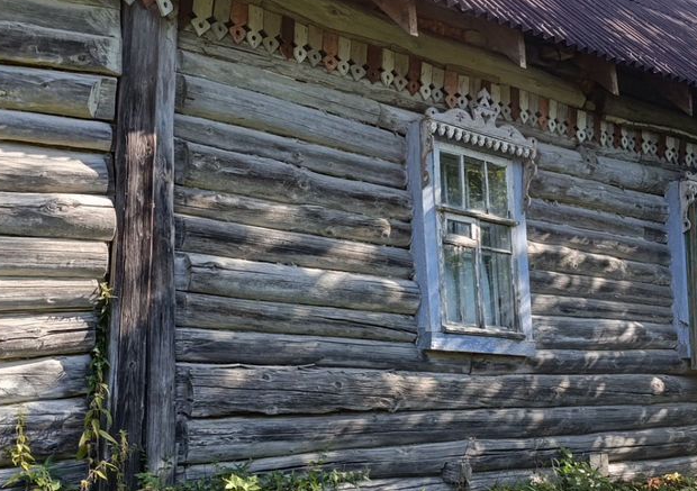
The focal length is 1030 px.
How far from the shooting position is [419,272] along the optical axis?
7.00m

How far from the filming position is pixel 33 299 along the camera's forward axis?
4984mm

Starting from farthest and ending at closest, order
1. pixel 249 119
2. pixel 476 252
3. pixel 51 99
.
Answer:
pixel 476 252, pixel 249 119, pixel 51 99

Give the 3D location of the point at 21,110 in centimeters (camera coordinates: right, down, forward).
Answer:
(-160, -66, 505)

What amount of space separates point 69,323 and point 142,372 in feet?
1.49

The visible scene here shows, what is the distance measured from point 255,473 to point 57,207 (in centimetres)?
190

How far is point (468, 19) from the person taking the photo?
7.00 meters

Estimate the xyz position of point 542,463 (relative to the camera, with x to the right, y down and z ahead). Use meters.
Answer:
(1.46, 1.64, 7.77)

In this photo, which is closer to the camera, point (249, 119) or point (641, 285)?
point (249, 119)

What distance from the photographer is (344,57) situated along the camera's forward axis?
675 centimetres

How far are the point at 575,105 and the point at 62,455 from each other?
17.1 feet

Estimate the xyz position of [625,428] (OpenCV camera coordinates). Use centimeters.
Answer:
(232, 153, 860)

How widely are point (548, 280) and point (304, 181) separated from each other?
8.37ft

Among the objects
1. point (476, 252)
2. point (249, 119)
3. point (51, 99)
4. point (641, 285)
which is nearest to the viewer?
point (51, 99)

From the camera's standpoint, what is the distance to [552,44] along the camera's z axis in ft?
24.1

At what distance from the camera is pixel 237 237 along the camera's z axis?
591 centimetres

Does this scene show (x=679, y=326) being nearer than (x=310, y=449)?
No

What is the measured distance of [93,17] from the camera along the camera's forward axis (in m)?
5.33

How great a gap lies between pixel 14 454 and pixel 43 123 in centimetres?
160

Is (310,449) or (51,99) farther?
(310,449)

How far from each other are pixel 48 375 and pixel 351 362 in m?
2.07

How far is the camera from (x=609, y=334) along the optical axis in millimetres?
8505

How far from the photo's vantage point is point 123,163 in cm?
532
